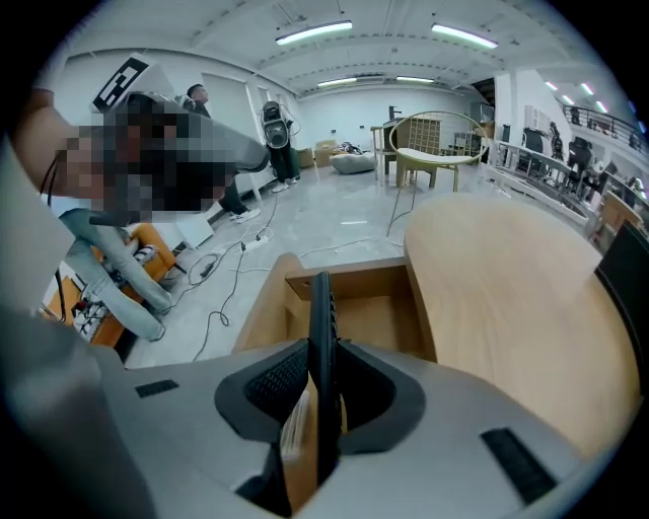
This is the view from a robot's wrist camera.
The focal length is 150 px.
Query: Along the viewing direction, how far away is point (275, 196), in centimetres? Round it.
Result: 212
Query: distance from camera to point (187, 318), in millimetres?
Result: 694
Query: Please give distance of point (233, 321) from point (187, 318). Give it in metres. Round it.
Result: 0.39
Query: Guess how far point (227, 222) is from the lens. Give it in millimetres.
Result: 1705
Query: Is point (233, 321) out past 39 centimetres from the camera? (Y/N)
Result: Y
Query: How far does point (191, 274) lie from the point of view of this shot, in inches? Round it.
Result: 40
